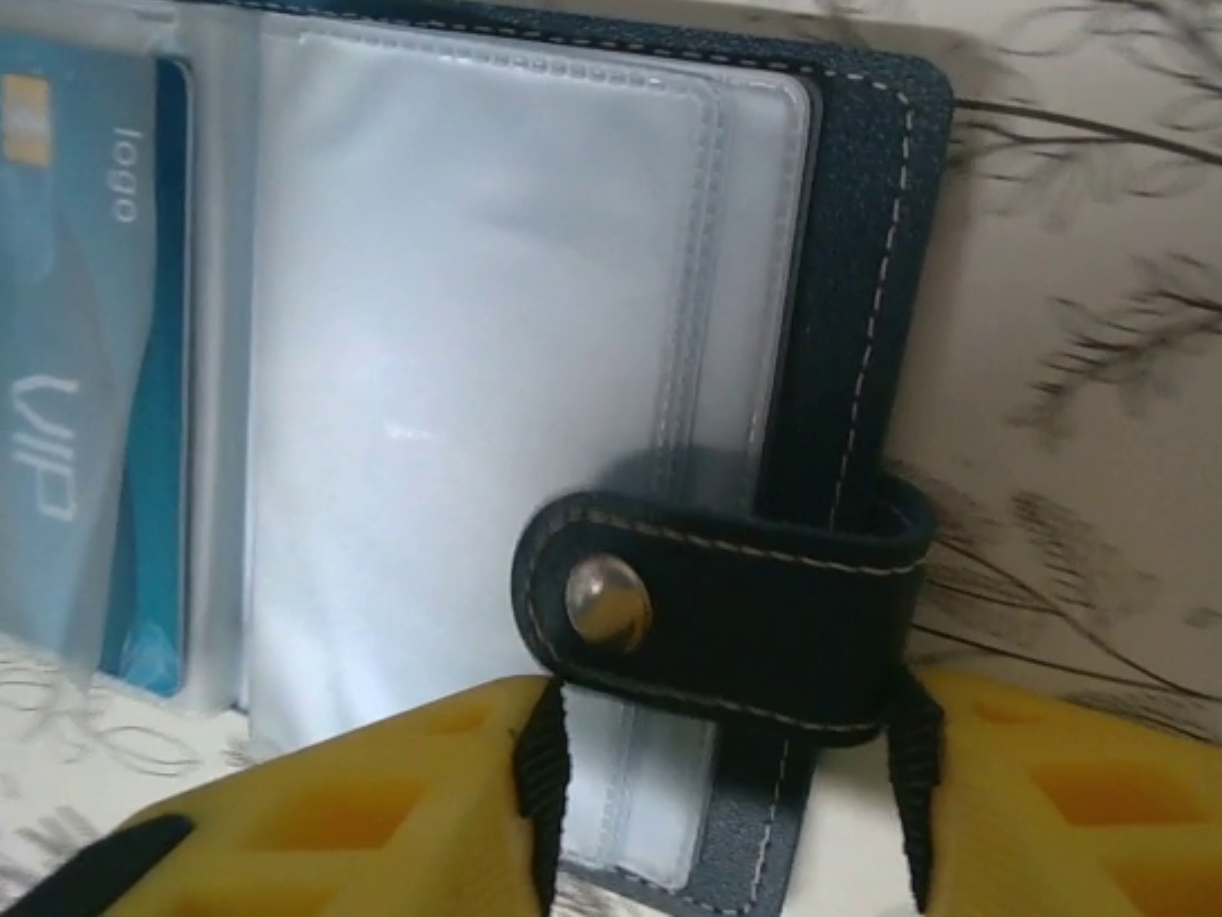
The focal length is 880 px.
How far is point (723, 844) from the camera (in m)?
0.106
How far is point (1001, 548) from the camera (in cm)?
9.3
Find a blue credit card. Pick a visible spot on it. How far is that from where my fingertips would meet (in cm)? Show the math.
Where the fingertips would meet: at (728, 711), depth ~ 9.3 cm
Blue credit card: at (90, 153), depth ~ 11.0 cm
Ahead = object depth - fingertip depth = 11.0 - 9.3 = 1.7 cm
Right of the fingertips ~ -8.1 cm
Down from the fingertips ~ -6.4 cm
Straight-line distance = sqrt(ahead**2 + right**2 + down**2) = sqrt(1.7**2 + (-8.1)**2 + (-6.4)**2) = 10.5 cm
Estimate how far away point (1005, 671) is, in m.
0.095
